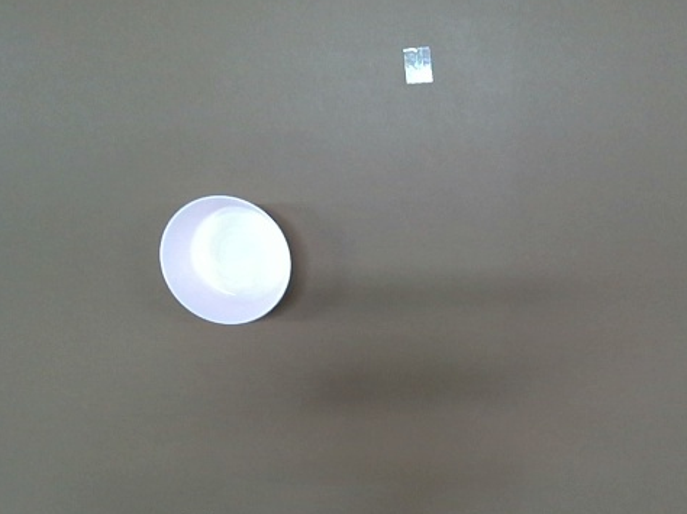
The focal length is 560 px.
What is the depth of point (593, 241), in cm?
55.1
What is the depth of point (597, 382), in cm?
59.4
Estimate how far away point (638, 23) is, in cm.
49.6
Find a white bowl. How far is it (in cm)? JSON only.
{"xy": [226, 261], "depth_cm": 55.6}
